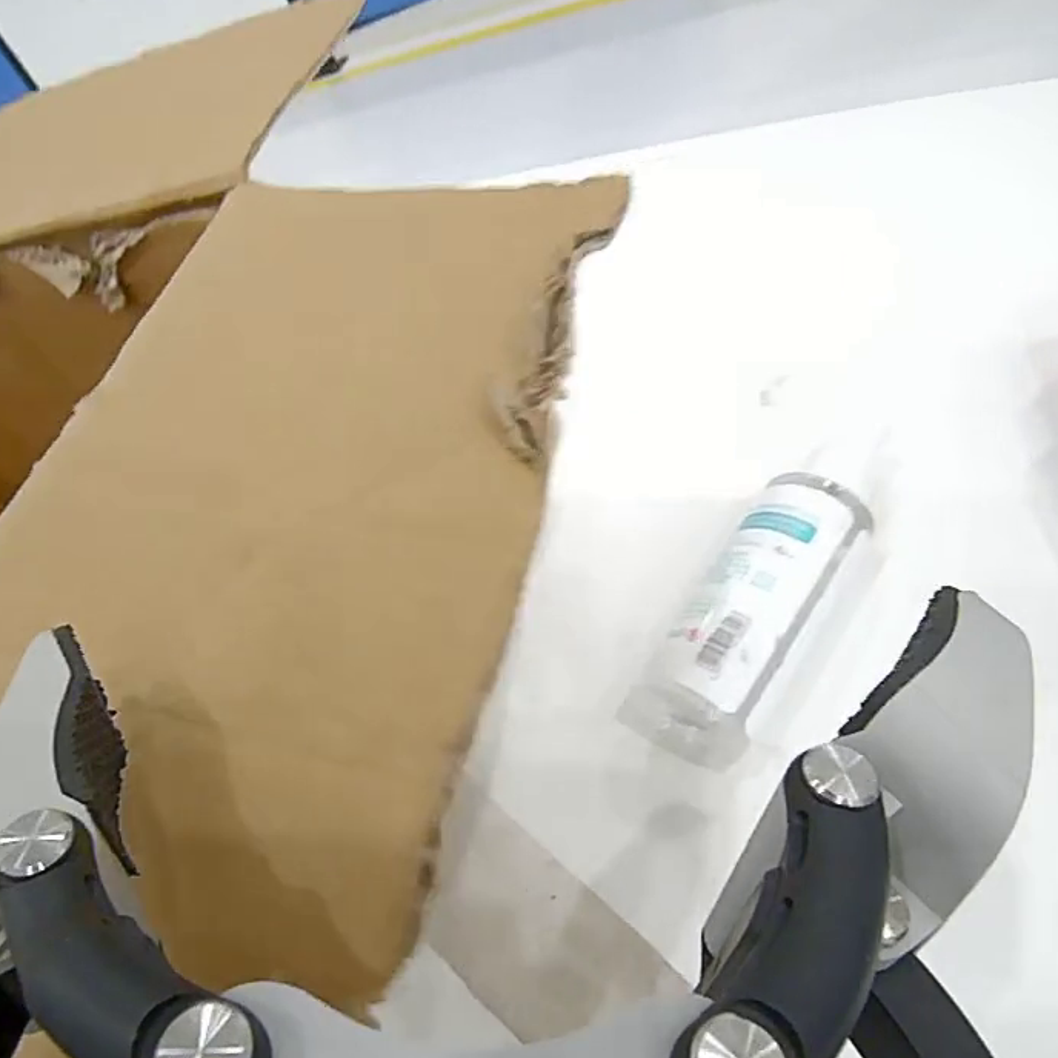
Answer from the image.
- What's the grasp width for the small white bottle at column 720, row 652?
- 3.7 centimeters
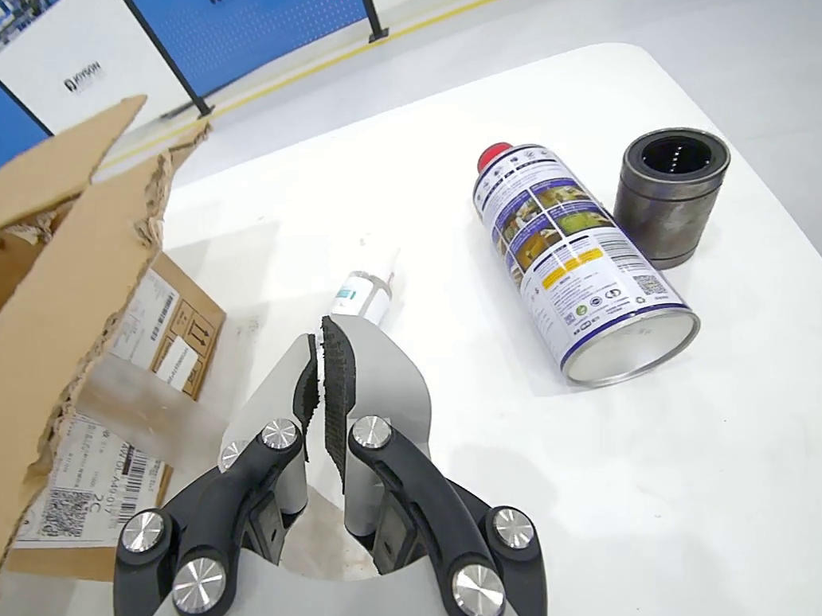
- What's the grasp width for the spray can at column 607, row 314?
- 6.4 centimeters
